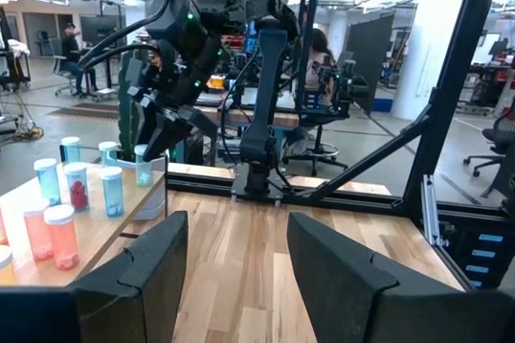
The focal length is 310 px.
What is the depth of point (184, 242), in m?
0.092
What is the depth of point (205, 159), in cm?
265.4
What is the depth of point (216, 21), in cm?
42.0
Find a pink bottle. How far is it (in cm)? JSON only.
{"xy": [37, 231], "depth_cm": 30.8}
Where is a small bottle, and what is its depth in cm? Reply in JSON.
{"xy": [58, 214], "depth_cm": 29.1}
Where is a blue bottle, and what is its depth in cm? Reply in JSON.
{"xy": [44, 166], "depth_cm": 39.8}
